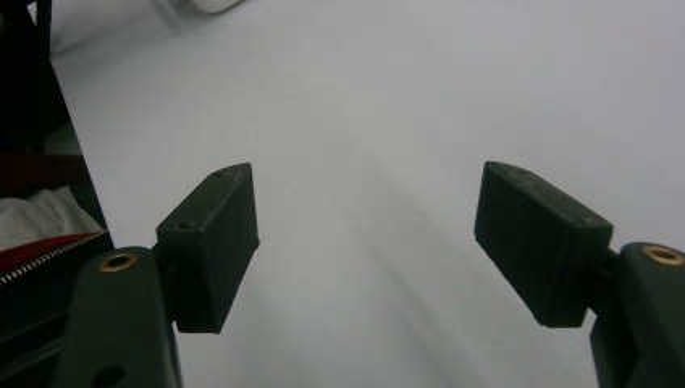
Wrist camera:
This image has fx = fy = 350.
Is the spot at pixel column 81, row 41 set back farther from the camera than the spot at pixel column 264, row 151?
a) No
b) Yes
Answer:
b
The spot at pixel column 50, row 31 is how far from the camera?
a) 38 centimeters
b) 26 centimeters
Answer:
a
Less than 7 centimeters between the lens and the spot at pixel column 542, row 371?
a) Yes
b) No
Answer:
b
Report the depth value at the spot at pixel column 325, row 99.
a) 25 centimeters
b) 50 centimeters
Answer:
a
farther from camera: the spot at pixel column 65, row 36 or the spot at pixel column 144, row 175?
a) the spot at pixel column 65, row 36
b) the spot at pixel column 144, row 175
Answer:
a
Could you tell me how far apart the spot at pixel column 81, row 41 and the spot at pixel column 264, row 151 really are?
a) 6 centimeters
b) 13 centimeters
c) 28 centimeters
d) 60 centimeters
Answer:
c
